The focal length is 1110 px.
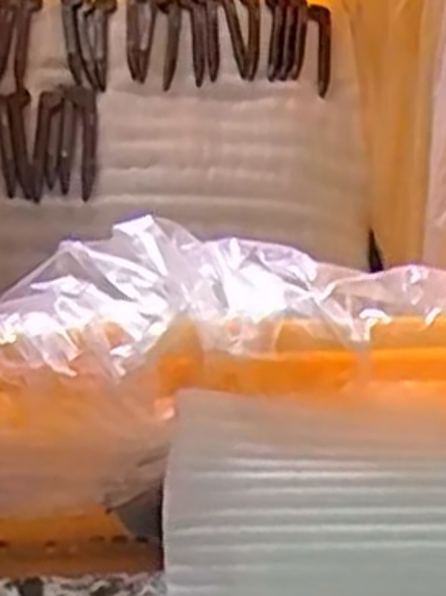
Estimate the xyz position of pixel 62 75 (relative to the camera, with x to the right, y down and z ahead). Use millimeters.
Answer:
(-114, -158, 788)

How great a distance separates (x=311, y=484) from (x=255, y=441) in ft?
0.082

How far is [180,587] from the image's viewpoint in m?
0.385

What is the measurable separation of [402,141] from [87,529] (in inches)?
11.57

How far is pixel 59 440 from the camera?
0.427 meters

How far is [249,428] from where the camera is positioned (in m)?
0.409

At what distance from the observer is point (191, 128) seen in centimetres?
75.9

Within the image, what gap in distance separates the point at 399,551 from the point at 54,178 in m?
0.411

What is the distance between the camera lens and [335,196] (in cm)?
74.5

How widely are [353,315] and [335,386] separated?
0.108 ft

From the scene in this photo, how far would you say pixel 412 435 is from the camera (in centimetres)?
43.5

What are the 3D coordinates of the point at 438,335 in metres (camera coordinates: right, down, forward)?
(0.083, 0.015, 0.433)

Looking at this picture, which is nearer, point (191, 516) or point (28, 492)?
point (191, 516)

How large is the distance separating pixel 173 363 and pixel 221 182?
329 mm

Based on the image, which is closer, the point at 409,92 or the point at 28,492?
the point at 28,492

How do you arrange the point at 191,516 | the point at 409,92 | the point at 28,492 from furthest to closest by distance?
the point at 409,92
the point at 28,492
the point at 191,516

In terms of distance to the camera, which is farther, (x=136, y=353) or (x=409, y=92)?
(x=409, y=92)

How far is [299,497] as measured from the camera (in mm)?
401

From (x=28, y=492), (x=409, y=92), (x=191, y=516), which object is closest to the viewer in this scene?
(x=191, y=516)

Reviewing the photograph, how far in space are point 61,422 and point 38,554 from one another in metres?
0.222

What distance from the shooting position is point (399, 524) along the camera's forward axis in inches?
16.05

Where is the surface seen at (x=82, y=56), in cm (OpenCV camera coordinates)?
(-10.1, -17.4, 79.8)

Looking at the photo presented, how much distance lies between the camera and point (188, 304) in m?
0.416
